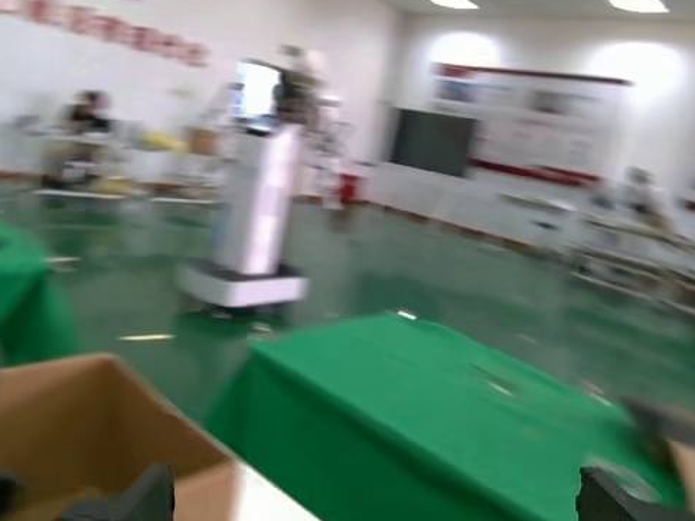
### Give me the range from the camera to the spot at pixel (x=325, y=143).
About 10.8 feet.

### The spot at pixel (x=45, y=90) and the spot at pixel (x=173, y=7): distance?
About 5.3 feet.

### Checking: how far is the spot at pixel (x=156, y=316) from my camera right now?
About 10.3 feet.

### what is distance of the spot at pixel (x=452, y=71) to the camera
About 24.7 feet.

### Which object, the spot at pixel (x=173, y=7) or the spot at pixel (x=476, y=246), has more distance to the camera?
The spot at pixel (x=476, y=246).

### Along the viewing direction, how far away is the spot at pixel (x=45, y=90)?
About 17.4 feet.

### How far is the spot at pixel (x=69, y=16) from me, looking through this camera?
About 17.4 feet.

